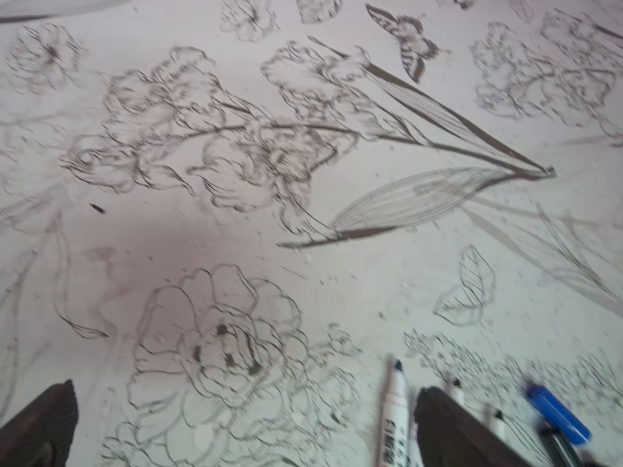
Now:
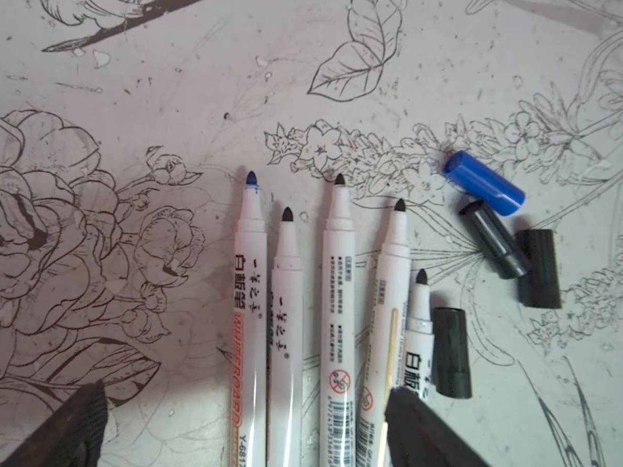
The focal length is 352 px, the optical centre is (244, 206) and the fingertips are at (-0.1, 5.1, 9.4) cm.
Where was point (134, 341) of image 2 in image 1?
out of view
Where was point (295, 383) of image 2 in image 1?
out of view
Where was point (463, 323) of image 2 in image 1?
out of view
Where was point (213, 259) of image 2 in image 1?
[364, 417]
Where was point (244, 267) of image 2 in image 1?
[394, 431]
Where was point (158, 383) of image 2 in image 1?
out of view
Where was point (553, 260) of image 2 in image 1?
out of view
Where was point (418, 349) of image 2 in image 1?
out of view
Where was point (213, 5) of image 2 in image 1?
[378, 242]
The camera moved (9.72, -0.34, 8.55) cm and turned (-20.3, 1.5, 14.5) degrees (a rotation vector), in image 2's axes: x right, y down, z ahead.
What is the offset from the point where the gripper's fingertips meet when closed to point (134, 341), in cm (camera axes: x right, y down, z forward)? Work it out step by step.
In image 1: out of view, so can't triangulate
Estimated depth ≈ 14.5 cm
Right of the camera ≈ -4.5 cm
Down from the camera ≈ 5.2 cm
From the fingertips = (right, down, depth) - fingertips = (-4.5, 5.2, 14.5) - (-0.1, 5.1, 9.4) = (-4.4, 0.1, 5.1) cm
Is that point where the fingertips would close? no
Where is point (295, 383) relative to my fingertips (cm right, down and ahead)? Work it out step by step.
In image 1: out of view, so can't triangulate
Estimated depth ≈ 14.2 cm
Right of the camera ≈ 2.1 cm
Down from the camera ≈ 6.7 cm
From the fingertips = (right, down, depth) - fingertips = (2.1, 6.7, 14.2) - (-0.1, 5.1, 9.4) = (2.2, 1.6, 4.8) cm
Is that point where the fingertips would close? no
